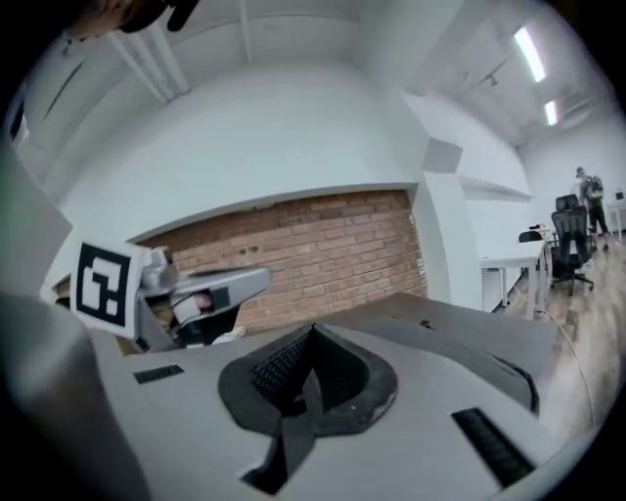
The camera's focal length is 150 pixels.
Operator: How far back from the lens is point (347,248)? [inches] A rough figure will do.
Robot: ~33 inches
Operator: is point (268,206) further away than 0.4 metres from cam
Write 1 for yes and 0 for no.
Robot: 1
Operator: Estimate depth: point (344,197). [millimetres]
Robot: ~867 millimetres
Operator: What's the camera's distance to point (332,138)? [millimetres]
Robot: ~743 millimetres
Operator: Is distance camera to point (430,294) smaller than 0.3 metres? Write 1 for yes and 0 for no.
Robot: 0
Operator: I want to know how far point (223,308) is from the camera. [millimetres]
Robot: ~125 millimetres
